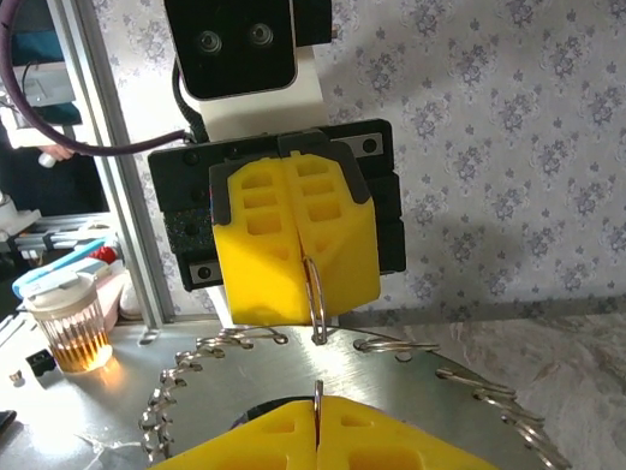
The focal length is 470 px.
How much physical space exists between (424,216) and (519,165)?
14.7cm

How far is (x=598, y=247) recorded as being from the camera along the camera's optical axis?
701 millimetres

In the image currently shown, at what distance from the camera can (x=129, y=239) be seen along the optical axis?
2.312 ft

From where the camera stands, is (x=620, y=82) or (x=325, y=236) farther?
(x=620, y=82)

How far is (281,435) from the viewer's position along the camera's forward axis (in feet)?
0.246

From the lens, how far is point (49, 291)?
624 mm

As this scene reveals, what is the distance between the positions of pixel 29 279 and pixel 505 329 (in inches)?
31.78

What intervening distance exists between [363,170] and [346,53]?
1.468 feet

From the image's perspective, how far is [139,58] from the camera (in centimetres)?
62.0

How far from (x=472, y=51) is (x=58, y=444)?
70.1cm

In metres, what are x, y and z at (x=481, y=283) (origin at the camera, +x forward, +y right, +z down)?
(0.733, 0.263, 0.076)

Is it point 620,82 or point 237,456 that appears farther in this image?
point 620,82

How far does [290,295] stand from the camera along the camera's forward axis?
127mm

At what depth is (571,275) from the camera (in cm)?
72.3

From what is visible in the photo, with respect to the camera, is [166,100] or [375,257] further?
[166,100]

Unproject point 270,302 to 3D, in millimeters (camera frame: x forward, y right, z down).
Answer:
(133, -12, 19)

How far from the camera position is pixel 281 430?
0.259ft
